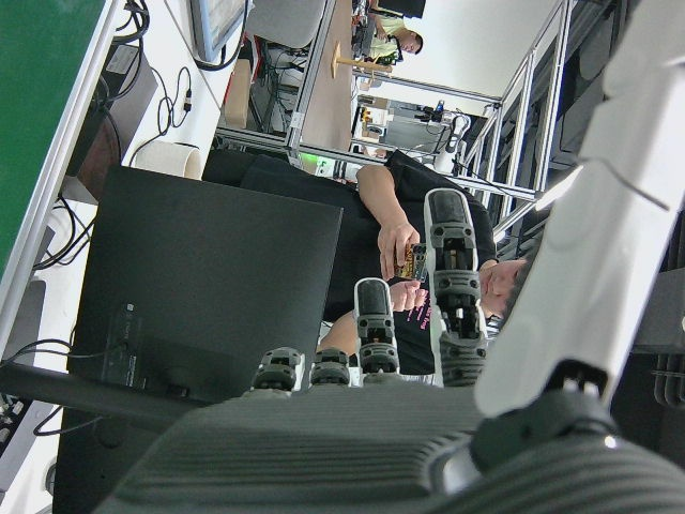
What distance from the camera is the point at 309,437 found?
0.287 feet

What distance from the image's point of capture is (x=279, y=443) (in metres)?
0.086

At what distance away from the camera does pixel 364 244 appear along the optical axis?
1236mm

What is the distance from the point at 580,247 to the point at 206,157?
1246 millimetres

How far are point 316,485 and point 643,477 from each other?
0.045m

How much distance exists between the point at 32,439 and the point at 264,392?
0.750m

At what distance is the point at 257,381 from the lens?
197 mm

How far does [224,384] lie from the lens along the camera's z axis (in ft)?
2.080

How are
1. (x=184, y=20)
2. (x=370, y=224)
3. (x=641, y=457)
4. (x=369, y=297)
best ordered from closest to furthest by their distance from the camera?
(x=641, y=457)
(x=369, y=297)
(x=184, y=20)
(x=370, y=224)

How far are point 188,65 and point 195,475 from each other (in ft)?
3.624

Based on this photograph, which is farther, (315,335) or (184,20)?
(184,20)

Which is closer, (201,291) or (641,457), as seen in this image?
(641,457)

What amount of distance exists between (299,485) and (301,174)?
1.213 m

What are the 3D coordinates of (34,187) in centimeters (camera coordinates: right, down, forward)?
(-16.2, -3.8, 25.9)

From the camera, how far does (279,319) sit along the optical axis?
2.058 ft

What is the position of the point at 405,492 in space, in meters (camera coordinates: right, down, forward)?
(0.009, 0.035, 0.075)

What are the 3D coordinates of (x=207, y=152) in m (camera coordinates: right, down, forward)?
(-0.343, -0.269, 1.242)

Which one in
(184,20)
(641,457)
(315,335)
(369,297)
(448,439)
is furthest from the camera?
(184,20)

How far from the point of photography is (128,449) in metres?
0.658

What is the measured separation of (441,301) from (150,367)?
1.849ft

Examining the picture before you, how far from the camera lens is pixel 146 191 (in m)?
0.642

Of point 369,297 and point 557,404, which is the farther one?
point 369,297

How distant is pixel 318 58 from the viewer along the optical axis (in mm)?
2375
